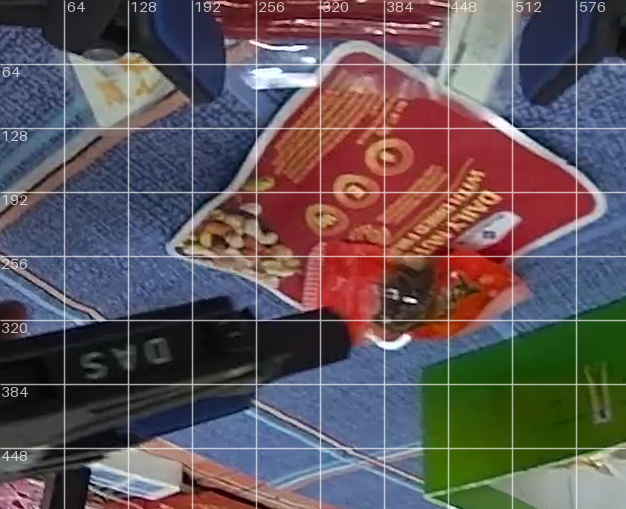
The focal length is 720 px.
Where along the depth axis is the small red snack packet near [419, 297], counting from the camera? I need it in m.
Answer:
roughly 0.28 m
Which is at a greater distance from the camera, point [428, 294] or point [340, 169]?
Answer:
point [428, 294]
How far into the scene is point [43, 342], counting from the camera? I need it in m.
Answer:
roughly 0.16 m
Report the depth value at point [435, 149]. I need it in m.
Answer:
roughly 0.23 m
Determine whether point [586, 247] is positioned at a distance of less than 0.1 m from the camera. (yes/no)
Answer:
no
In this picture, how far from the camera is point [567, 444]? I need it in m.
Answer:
roughly 0.29 m
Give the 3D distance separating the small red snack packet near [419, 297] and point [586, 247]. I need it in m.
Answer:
roughly 0.07 m
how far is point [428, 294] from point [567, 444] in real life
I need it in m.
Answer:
roughly 0.09 m
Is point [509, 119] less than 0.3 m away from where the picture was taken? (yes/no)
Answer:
yes
